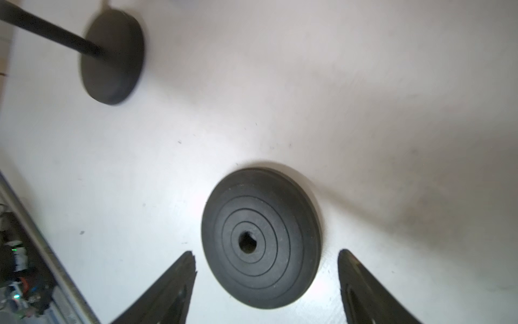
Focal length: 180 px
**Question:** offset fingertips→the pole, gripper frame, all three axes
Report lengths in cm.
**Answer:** left: 22.8, up: 11.4, forward: 17.1

